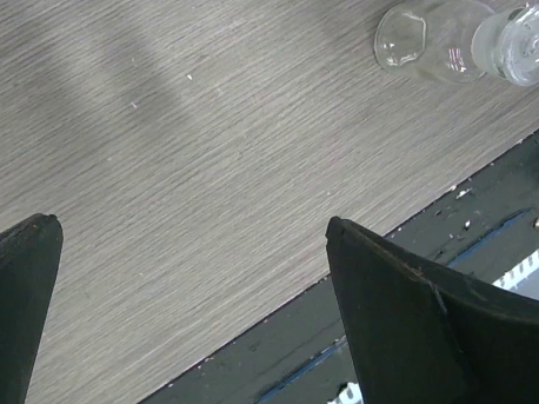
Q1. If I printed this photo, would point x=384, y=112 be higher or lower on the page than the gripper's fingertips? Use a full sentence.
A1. In the photo, point x=384, y=112 appears higher than the gripper's fingertips.

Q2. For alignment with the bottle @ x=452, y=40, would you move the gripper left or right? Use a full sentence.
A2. For alignment with the bottle @ x=452, y=40, the direction of travel is right.

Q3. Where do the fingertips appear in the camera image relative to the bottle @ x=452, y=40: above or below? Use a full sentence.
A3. In the camera image, the fingertips are below the bottle @ x=452, y=40.

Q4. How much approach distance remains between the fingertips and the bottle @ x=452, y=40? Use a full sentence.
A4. Only counting the approach direction, the bottle @ x=452, y=40 is forward of the fingertip plane by 0.122 m.

